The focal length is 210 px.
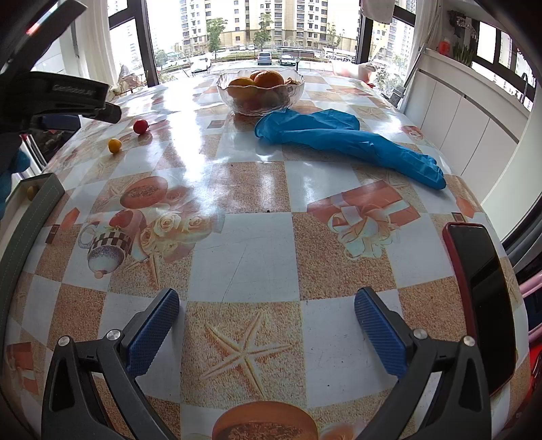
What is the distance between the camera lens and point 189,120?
0.254m

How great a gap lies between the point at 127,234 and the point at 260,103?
20.7cm

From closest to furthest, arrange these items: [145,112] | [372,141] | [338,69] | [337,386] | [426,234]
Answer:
[337,386] → [426,234] → [372,141] → [145,112] → [338,69]

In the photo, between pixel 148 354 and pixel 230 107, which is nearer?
pixel 148 354

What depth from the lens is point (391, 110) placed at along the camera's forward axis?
0.958ft

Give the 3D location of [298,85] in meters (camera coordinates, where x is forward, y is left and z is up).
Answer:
(0.214, -0.043, 0.186)

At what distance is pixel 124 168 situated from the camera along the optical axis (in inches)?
7.67

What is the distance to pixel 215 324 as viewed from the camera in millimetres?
104

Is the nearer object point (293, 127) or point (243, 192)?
point (243, 192)

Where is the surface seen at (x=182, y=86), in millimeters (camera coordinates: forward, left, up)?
(394, 205, 359)

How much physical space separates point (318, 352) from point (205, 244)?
9.6cm

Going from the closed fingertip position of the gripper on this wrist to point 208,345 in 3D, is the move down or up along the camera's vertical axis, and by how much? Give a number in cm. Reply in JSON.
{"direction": "down", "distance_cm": 2.5}

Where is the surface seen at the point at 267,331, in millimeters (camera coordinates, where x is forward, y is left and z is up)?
(102, -1, -53)

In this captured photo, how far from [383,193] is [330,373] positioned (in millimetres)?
149

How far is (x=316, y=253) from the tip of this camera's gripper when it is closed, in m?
0.039

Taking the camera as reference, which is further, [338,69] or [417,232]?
[338,69]

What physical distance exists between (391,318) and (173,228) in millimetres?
146

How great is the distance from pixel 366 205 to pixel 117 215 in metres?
0.214

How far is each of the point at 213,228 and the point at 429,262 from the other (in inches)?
6.43

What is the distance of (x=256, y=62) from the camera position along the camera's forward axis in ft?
9.108

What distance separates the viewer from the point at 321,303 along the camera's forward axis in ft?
0.363

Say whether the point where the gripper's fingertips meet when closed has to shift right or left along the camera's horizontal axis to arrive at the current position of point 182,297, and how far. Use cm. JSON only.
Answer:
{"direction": "left", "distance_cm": 5.0}

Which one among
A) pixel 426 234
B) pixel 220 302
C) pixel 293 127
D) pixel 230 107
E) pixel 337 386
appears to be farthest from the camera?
pixel 230 107

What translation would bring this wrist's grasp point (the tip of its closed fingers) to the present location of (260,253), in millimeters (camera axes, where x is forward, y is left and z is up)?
(1, 4, 23)

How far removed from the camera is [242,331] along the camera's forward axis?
0.335 feet

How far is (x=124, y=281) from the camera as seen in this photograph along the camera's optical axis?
117 millimetres

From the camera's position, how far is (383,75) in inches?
50.65
